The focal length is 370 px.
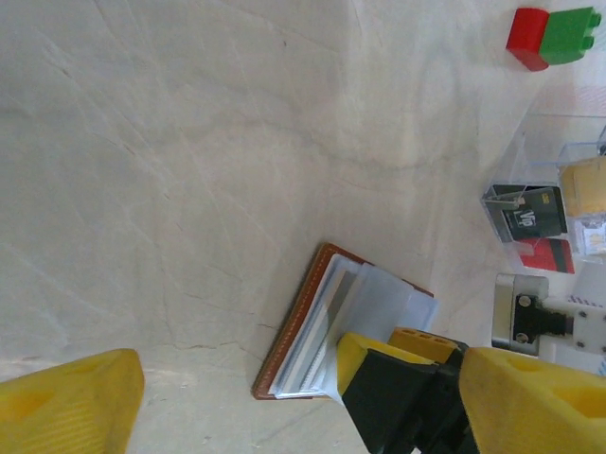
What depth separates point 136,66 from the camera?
138 mm

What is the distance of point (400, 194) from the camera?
0.870ft

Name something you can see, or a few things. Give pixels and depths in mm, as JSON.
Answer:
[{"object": "card holder", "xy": [299, 317], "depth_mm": 223}]

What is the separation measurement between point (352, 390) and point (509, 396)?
156mm

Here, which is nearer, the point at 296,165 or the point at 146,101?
the point at 146,101

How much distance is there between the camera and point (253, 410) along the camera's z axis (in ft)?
0.748

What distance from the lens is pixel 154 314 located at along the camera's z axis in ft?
0.555

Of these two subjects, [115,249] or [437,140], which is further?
[437,140]

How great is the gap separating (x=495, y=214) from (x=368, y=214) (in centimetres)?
18.7

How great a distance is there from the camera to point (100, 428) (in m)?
0.075

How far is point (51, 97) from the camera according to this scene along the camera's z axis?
0.406ft

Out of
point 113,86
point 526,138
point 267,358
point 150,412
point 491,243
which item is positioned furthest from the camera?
point 491,243

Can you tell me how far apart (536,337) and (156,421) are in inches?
7.68

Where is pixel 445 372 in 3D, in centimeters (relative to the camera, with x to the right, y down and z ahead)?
(7.8, 7.6, 19.4)

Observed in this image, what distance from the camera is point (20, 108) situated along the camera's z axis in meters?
0.119

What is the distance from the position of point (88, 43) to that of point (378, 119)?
16.0 centimetres

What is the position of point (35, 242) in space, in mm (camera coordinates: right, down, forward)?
(-94, 5, 132)

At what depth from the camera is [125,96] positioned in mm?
138
